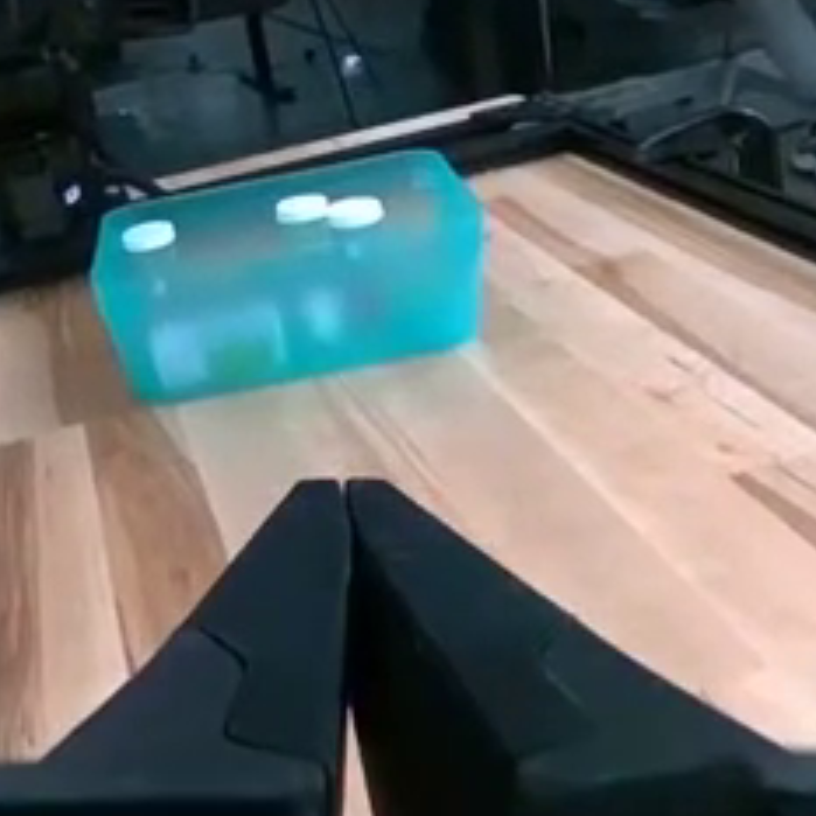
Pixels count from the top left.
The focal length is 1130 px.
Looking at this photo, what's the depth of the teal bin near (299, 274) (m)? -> I'd say 0.510 metres.
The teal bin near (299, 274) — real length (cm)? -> It comes to about 17.4 centimetres.
